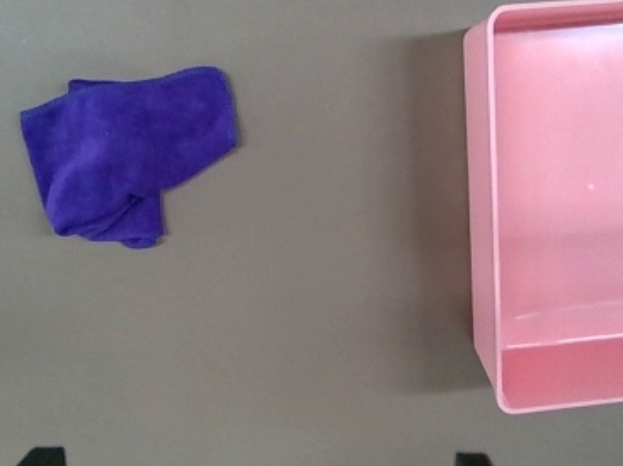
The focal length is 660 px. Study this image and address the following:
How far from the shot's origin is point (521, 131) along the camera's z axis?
0.582m

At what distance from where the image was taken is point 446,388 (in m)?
0.641

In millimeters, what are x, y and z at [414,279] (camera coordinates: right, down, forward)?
(95, 43, 613)

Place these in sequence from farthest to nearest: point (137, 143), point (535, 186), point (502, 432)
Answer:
point (502, 432), point (535, 186), point (137, 143)

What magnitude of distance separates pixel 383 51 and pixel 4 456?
52.5cm

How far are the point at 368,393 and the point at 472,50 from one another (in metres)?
0.331

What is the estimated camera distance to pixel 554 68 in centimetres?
57.1

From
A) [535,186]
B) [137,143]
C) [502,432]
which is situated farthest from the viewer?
[502,432]

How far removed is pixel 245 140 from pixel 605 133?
0.320 metres

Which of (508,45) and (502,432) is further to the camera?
(502,432)

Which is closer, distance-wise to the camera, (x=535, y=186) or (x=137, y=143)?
(x=137, y=143)

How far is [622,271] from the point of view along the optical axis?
2.026 ft

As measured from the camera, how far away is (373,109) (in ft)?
1.883

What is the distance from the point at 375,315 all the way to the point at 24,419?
13.80 inches

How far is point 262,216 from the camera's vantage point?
0.593 m

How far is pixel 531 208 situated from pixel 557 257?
0.180 ft

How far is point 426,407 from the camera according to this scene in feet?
2.118

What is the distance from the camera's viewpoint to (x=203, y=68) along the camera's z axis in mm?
558

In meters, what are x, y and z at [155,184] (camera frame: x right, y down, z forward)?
(-0.134, -0.042, 0.566)

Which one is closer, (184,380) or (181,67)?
(181,67)

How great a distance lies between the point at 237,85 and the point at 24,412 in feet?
1.218

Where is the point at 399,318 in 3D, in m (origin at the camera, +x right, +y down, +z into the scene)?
(0.082, 0.081, 0.622)

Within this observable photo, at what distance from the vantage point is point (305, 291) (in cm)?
61.2
